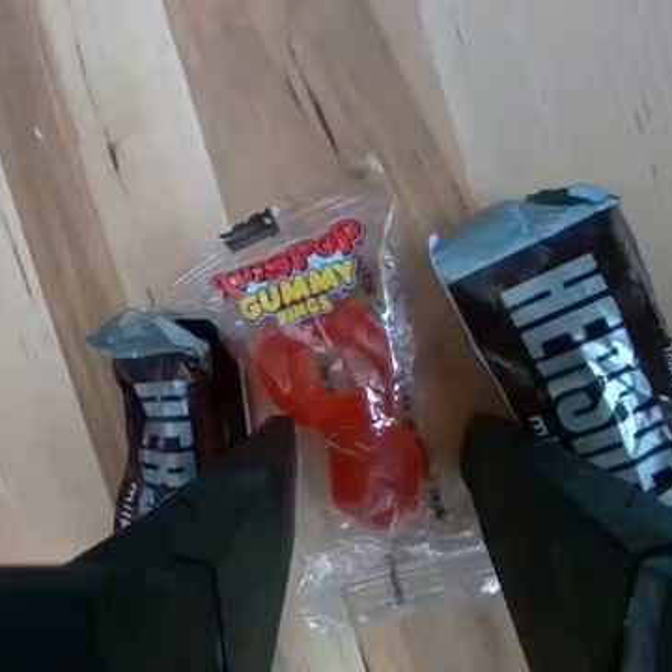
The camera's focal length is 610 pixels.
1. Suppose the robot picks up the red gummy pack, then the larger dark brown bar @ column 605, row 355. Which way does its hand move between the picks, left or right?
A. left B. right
B. right
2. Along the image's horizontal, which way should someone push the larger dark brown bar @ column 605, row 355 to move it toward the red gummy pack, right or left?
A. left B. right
A. left
